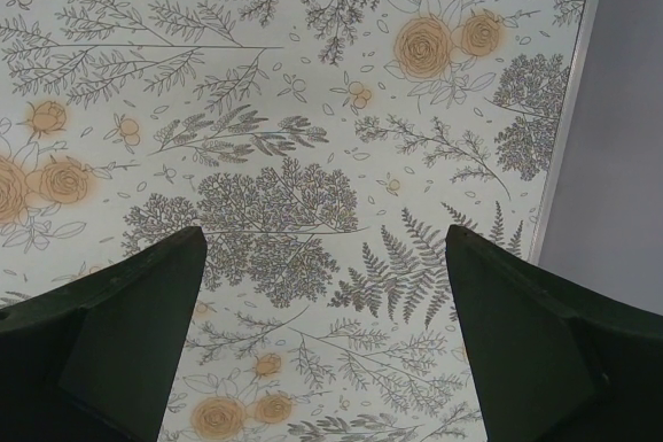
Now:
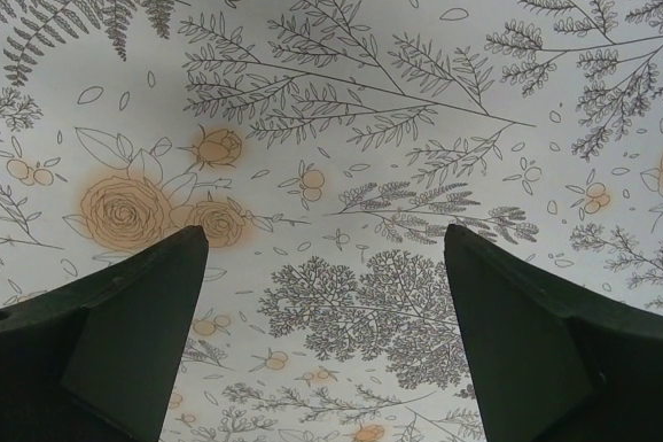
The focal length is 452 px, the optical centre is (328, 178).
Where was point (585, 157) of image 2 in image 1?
[333, 63]
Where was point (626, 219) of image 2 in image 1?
[393, 107]
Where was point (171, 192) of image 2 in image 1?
[21, 162]
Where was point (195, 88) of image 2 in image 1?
[17, 74]
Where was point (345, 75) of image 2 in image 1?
[124, 40]
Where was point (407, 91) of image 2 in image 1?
[174, 42]
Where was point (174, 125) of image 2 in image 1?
[9, 106]
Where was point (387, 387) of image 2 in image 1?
[263, 310]
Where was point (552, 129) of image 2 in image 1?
[296, 47]
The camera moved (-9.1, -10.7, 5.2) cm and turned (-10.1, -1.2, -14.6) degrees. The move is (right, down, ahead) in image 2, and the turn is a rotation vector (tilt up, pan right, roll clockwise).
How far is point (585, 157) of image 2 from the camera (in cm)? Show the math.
In image 1: (333, 63)
Lens distortion: small
Without the rotation = (333, 63) rotated by (10.1, 1.2, 14.6) degrees = (384, -19)
Shift in x = 384 - 585 = -201 px
Pixels from centre = 384 - 328 = 56 px
Depth = (focal length * move right - pixels from centre * move ahead) / shift = (452 * (-9.1) - 56 * 5.2) / (-201) = (-4113.2 - 291.2) / (-201) = -4404.4 / (-201) = 21.9 cm
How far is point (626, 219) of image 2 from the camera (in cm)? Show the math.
In image 1: (393, 107)
Lens distortion: small
Without the rotation = (393, 107) rotated by (10.1, 1.2, 14.6) degrees = (432, 44)
Shift in x = 432 - 626 = -194 px
Pixels from centre = 432 - 328 = 104 px
Depth = (focal length * move right - pixels from centre * move ahead) / shift = (452 * (-9.1) - 104 * 5.2) / (-194) = (-4113.2 - 540.8) / (-194) = -4654 / (-194) = 24.0 cm
